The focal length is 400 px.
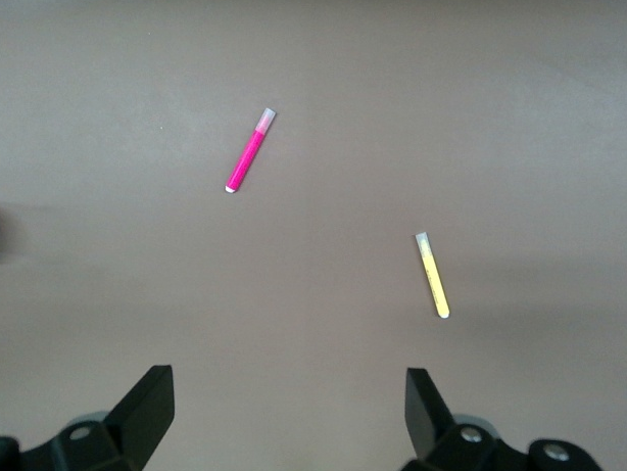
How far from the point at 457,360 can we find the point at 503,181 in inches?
10.91

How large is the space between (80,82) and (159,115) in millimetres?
130

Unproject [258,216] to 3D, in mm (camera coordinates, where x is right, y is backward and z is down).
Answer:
(-81, -594, -29)

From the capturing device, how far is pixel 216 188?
59.3 centimetres

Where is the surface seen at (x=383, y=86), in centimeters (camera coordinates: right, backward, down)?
(9.8, -55.1, -20.9)

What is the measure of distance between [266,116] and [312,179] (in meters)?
0.111

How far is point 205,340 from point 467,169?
476mm

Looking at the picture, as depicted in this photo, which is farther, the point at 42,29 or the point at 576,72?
the point at 42,29

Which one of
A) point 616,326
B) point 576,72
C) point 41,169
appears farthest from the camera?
point 41,169

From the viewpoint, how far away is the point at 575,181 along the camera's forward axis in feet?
1.799

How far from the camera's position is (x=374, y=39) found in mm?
543

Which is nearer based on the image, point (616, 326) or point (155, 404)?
point (155, 404)

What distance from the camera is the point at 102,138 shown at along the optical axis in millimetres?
596

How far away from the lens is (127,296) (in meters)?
0.630

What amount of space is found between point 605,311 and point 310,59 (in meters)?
0.564

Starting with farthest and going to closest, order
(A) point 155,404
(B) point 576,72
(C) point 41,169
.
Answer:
(C) point 41,169
(B) point 576,72
(A) point 155,404

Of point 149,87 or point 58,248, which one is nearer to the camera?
point 149,87

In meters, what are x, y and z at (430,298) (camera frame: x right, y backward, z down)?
(0.176, -0.591, 0.095)

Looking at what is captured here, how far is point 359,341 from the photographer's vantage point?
0.610m

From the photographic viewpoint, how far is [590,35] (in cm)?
51.9

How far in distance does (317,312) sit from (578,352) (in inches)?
15.72

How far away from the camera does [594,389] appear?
1.939 feet

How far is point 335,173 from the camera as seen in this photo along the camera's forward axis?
1.887 ft
